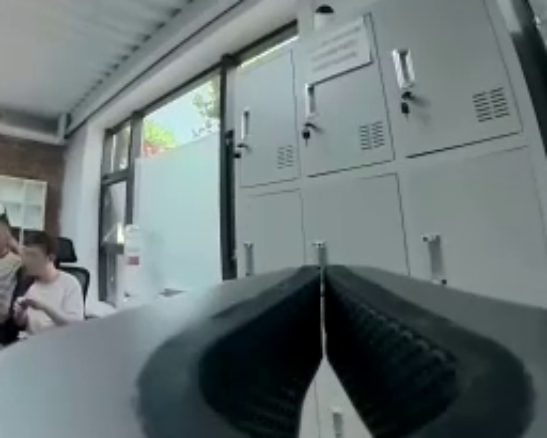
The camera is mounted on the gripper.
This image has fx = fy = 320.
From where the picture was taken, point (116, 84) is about 3.02 metres away.
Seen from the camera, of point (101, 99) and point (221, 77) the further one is point (101, 99).
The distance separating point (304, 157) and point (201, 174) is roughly 1.85 metres.
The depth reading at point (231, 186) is 2.32 metres.
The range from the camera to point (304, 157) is 0.90 metres.
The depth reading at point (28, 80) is 3.08 metres.
